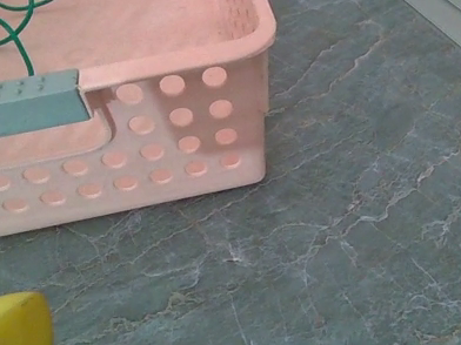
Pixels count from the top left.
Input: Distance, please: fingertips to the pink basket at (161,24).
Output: Right now, the pink basket at (161,24) is 10.0 in from the gripper tips.
